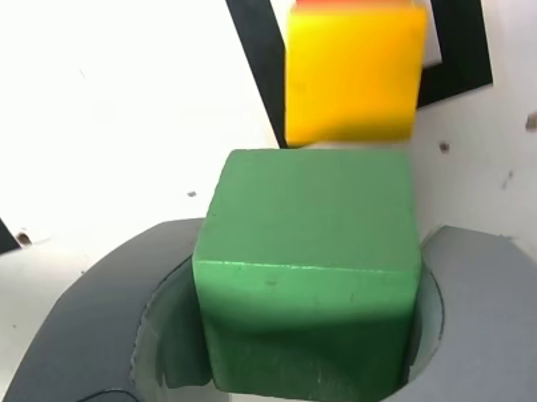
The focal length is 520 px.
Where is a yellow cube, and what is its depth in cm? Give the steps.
Pixel: (352, 52)
Opposite edges: (287, 71), (420, 71)
Span in the image = 420 - 287 = 133 px
True span: about 4.0 cm
Distance from the camera = focal length * true span / span in the image = 520 * 4.0 / 133 = 15.6 cm
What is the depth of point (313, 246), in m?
0.09
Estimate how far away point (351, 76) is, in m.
0.16
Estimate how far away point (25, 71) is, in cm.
25.7
